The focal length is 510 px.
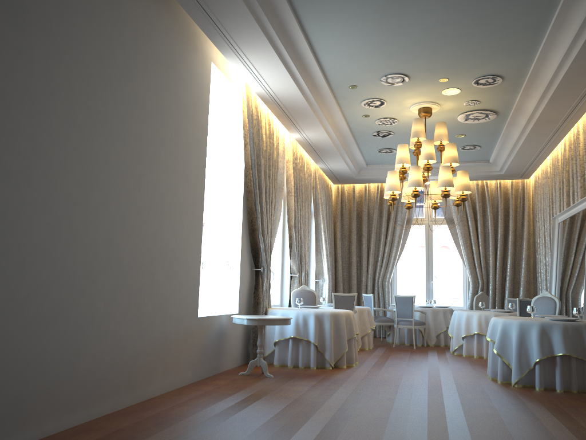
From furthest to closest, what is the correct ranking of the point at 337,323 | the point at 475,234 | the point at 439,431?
the point at 475,234 → the point at 337,323 → the point at 439,431

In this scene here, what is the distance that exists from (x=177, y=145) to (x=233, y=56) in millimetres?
1572

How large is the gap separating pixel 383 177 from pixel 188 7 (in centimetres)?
844

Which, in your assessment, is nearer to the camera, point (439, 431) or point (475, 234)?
point (439, 431)

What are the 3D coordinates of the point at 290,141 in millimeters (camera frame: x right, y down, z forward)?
(-52, -1580, 10190)

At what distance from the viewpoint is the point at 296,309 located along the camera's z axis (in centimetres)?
779

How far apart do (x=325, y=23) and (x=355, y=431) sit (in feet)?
14.9

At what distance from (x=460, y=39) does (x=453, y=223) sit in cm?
748

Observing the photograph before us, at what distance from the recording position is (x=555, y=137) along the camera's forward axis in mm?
9362

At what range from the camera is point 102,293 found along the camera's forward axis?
4.38 metres

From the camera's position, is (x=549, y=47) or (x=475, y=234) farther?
(x=475, y=234)

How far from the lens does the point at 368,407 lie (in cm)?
501

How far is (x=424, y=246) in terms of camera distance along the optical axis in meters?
19.8

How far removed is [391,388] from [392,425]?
5.83 feet

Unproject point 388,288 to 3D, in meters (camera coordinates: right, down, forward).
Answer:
(2.45, 1.76, 13.05)

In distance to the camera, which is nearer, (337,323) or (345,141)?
(337,323)

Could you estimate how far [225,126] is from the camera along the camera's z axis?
7.99 meters

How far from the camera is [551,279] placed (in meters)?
9.36

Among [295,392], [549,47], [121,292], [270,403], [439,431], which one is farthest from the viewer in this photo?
[549,47]

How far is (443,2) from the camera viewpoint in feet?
18.4

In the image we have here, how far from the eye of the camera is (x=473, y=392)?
19.5 feet

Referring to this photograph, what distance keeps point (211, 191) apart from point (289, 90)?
6.41 feet

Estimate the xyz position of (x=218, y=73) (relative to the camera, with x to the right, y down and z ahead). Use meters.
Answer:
(-1.03, -2.02, 7.02)
